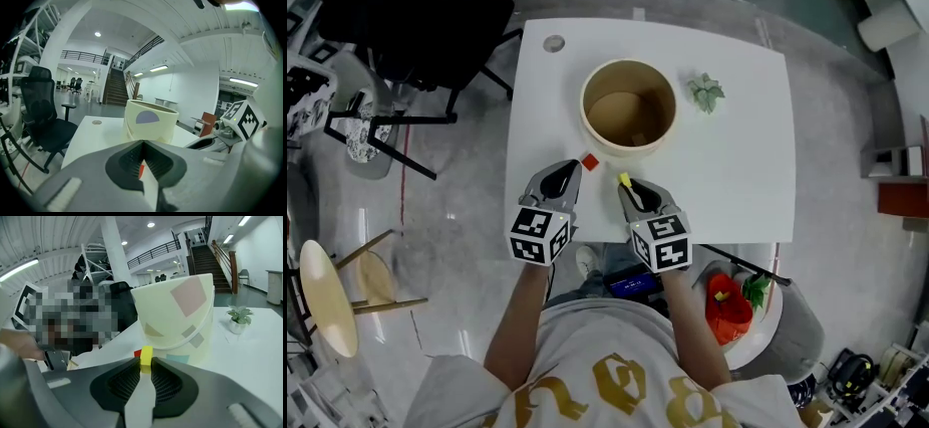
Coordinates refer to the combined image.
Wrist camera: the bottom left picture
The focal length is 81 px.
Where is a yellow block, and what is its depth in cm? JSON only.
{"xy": [146, 357], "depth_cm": 8.7}
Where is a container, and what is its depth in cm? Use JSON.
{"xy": [178, 317], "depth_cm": 10.7}
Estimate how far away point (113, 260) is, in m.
1.22
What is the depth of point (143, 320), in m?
0.15
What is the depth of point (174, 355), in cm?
14.1
